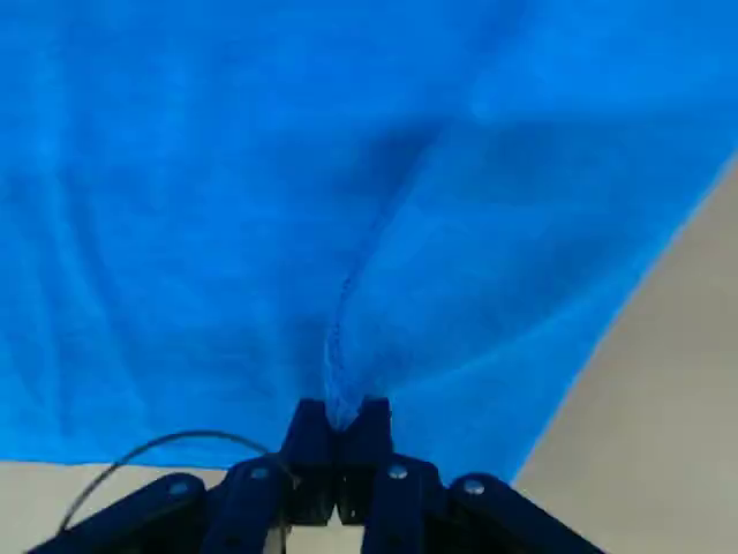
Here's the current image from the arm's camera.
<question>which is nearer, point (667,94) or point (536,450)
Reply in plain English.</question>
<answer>Looks like point (667,94).</answer>
